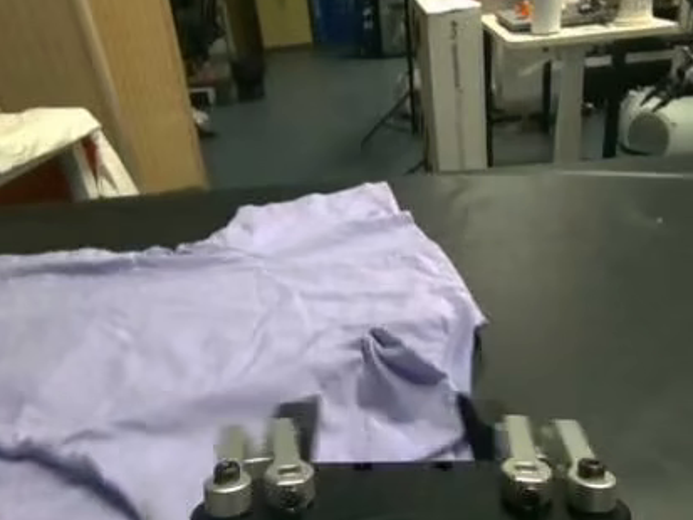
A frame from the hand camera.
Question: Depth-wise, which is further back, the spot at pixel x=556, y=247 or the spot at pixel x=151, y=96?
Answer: The spot at pixel x=151, y=96.

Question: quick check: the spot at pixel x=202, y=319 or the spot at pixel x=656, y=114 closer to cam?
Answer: The spot at pixel x=202, y=319.

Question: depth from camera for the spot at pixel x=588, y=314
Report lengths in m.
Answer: 0.340 metres.

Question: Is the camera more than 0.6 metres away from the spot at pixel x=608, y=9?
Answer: Yes.

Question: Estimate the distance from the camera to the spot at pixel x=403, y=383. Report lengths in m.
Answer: 0.278 metres.

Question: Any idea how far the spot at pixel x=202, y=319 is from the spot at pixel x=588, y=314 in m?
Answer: 0.257 metres.

